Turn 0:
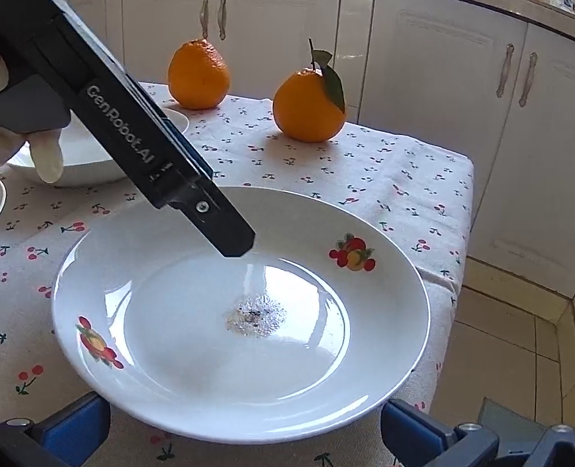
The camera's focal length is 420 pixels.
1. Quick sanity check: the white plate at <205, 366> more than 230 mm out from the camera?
no
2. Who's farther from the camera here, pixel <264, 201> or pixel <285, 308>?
pixel <264, 201>
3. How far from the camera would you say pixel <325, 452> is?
153 mm
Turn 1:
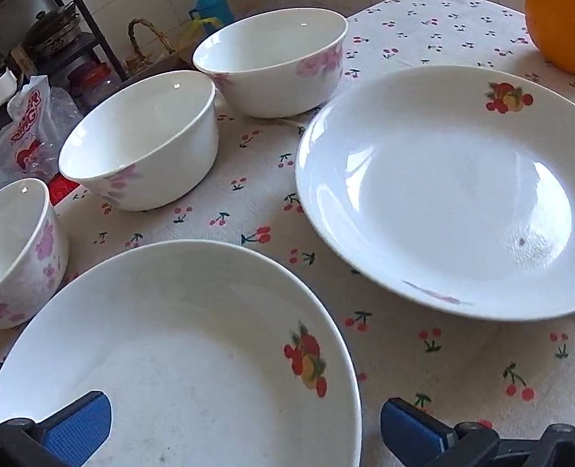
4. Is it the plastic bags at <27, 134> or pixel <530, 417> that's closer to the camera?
pixel <530, 417>
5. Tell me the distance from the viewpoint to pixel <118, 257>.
193 mm
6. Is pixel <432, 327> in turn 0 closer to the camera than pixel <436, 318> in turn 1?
no
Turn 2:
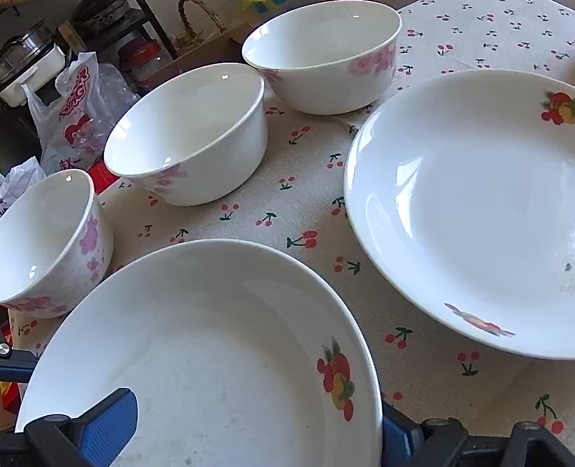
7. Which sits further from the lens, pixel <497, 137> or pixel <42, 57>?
pixel <42, 57>
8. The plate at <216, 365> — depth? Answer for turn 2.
165 mm
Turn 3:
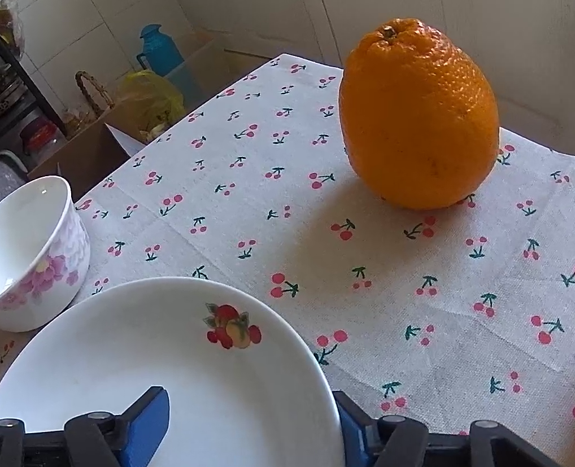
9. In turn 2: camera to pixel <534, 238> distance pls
186 mm
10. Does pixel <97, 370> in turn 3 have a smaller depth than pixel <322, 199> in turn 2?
yes
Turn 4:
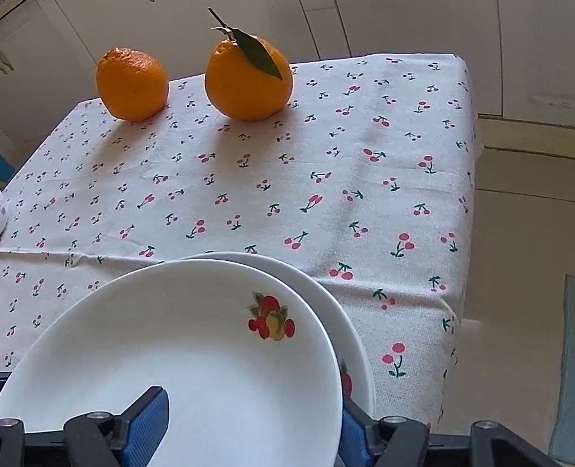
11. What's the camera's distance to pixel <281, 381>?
149 mm
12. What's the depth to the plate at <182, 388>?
165 mm
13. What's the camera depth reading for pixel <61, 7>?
1069 mm
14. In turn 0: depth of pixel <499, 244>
1080 mm
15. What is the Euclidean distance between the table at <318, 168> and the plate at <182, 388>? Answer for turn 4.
199 mm
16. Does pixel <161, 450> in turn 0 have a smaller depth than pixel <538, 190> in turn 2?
yes
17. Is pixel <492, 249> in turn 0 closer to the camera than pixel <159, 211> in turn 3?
no
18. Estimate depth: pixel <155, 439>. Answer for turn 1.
162 mm
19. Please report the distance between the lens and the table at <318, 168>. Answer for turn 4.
314 mm
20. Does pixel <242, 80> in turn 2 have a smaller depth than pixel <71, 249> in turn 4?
yes
